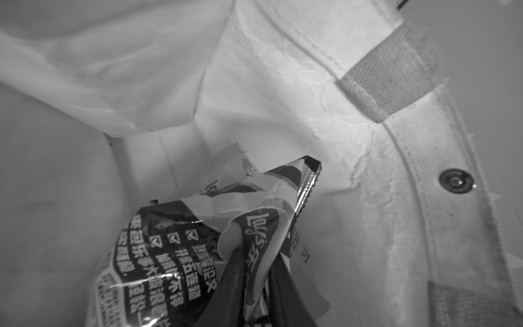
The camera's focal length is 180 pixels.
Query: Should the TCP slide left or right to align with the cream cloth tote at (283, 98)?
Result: right
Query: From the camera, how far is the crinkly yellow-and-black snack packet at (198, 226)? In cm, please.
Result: 8.7
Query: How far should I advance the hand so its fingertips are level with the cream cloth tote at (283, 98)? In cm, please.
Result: 6.1
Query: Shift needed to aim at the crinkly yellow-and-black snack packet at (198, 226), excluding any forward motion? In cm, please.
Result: 2.7 left, 2.1 up
